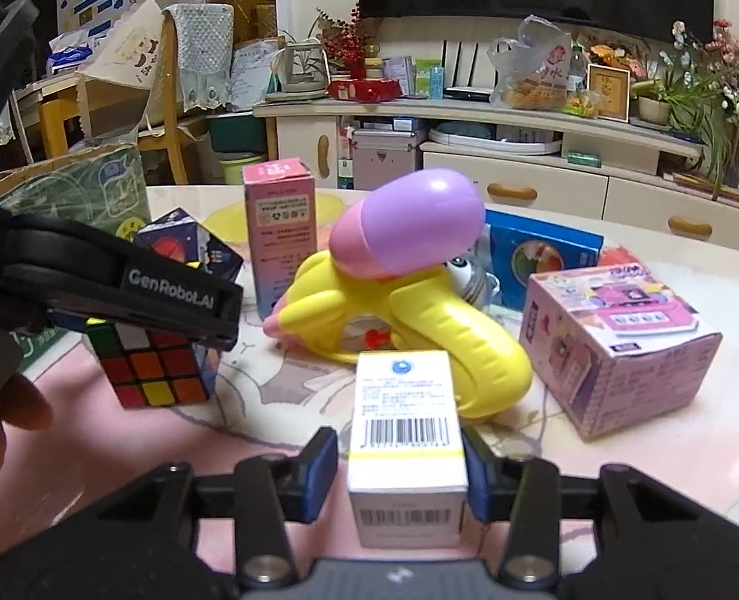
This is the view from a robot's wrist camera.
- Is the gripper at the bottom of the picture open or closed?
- Partly closed, around a small box.
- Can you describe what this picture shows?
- A gripper is around a small white box on a table with a colorful toy water gun, a puzzle cube and several boxes, with a cluttered cabinet in the background.
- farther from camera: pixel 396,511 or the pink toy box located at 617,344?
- The pink toy box located at 617,344.
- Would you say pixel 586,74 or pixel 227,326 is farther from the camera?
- Pixel 586,74.
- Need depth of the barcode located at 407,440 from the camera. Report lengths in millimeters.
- About 104 millimeters.
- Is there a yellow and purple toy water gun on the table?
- Yes, a yellow toy water gun with a purple and pink tank is on the table.
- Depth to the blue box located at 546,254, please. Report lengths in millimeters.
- About 223 millimeters.
